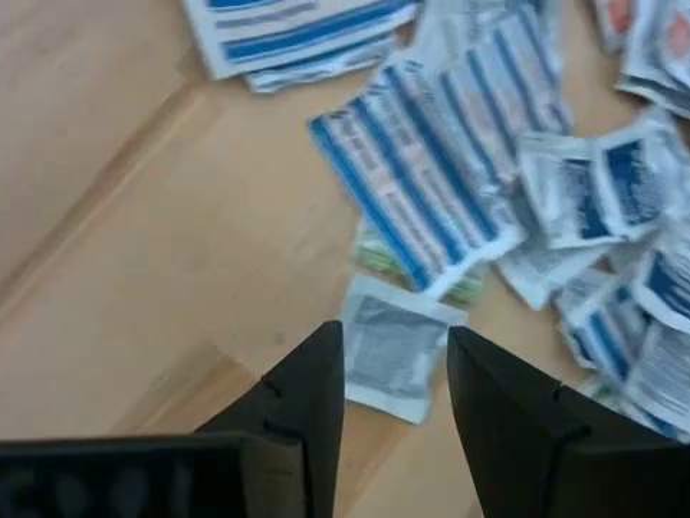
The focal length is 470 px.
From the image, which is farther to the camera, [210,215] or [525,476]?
[210,215]

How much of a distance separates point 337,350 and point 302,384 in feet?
0.056

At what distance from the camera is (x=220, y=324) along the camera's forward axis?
0.548 ft

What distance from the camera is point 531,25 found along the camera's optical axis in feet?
0.603

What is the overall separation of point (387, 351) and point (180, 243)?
0.280 ft

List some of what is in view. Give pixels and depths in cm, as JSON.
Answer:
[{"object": "wooden bench", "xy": [53, 274], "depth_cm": 15.4}, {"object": "small flat grey-white foil packet", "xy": [390, 346], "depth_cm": 17.9}]

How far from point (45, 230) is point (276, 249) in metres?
0.075

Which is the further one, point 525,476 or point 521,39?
point 521,39

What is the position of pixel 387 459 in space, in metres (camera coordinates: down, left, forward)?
(0.079, -0.017, 0.182)

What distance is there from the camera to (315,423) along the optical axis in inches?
2.64

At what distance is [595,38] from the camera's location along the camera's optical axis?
0.204 meters

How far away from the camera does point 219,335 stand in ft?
0.547

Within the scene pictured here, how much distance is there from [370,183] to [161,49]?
0.086 metres

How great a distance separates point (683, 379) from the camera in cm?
20.6

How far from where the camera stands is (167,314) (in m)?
0.163

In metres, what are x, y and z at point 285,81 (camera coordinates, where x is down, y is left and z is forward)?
(-0.064, 0.021, 0.169)

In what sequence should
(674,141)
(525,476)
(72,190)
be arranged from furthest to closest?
(674,141) → (72,190) → (525,476)

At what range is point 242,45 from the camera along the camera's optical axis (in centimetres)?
16.3
